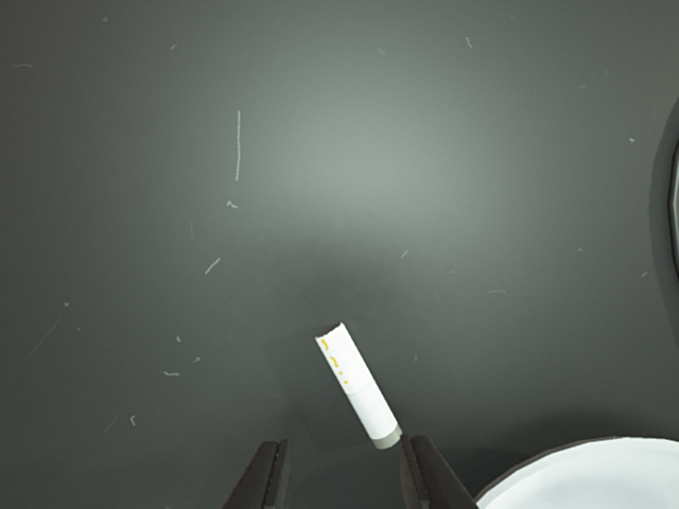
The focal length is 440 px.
What's the straight-line gap from fingertip to the battery near (359,385)?
2.8 centimeters
how far ahead of the gripper tips is the spot at pixel (274,337) along its axis
3.6 centimeters
Which way and how far, horizontally and vertically, to line the fingers up with the spot at pixel (274,337)?
2.4 centimeters to the left; 2.5 centimeters up
Which horizontal and vertical shift centers the end effector on the spot at pixel (428,399)?
3.0 centimeters to the right; 0.3 centimeters up
How far is the spot at pixel (562,256) laterally from where the fingertips are?
7.6 centimeters to the right
In camera terms, does the TCP go up or down to point at the spot at pixel (562,256)?
up
Report the distance the spot at pixel (562,256) lies ahead of the fingertips along the gripper's heading.
3.4 centimeters
How far forward is the spot at pixel (428,399), measured from the fingertips along where the gripper points?
3.5 centimeters
